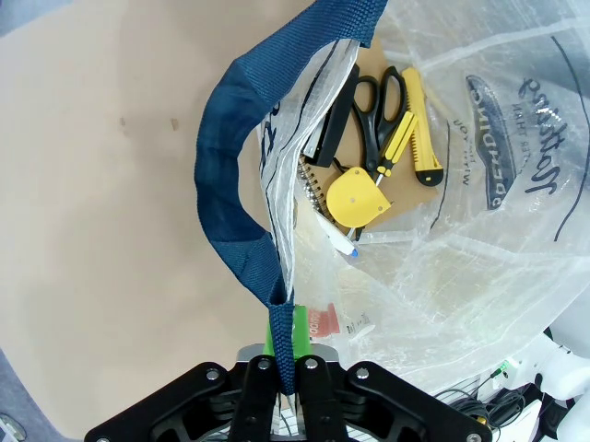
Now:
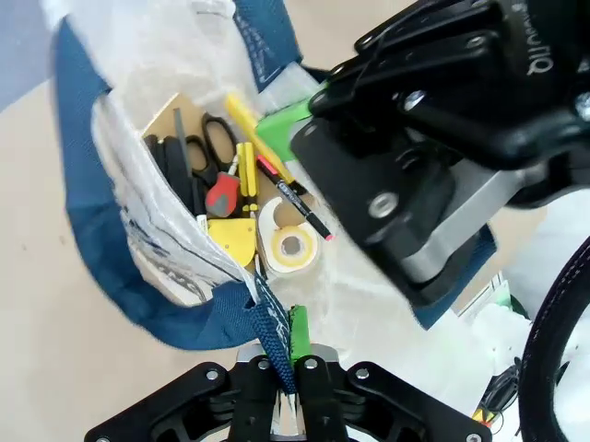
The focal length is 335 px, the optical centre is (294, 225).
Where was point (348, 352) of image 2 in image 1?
[417, 318]
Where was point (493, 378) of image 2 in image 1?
[503, 390]
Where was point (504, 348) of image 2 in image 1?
[530, 363]
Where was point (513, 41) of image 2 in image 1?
moved
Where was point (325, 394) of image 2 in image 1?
on the gripper
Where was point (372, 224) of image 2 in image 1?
on the gripper
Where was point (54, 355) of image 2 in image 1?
[117, 243]
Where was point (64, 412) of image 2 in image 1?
[104, 310]
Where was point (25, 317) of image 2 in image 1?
[97, 192]
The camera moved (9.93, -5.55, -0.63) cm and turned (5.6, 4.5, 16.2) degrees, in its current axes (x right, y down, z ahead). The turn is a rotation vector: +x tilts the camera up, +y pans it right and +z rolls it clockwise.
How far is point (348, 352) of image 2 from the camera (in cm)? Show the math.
Same point in image 1: (417, 318)
Lens distortion: too large to triangulate
Estimated depth ≈ 45.2 cm
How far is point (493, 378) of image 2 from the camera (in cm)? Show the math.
Same point in image 1: (503, 390)
Lens distortion: too large to triangulate
Estimated depth ≈ 73.9 cm
